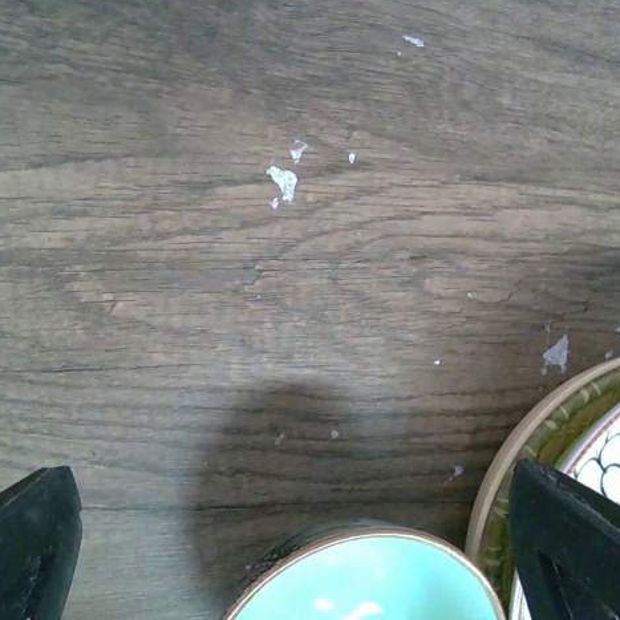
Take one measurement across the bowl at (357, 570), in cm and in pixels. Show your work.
Actual size ~ 8.3 cm
Edge pixels: (251, 570), (477, 570)
Size in pixels = 477 - 251 = 226 px
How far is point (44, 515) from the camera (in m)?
0.08
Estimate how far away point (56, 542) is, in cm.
8.6
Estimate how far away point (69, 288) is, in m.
0.21
